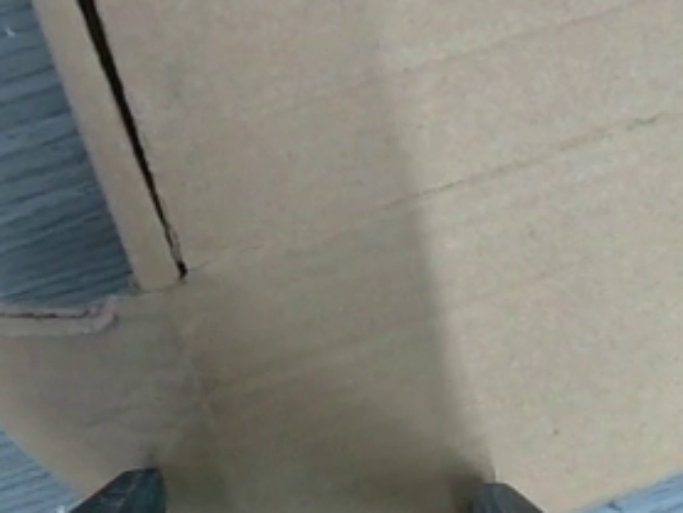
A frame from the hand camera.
Would the box near (519, 102) be more than 0.11 m from the camera in this shot? Yes or no? Answer: Yes.
What's the camera depth reading for the spot at (531, 422), in m? Leave out the unit. Answer: 0.158
the depth at the spot at (141, 511), in m? Leave out the unit. Answer: 0.127
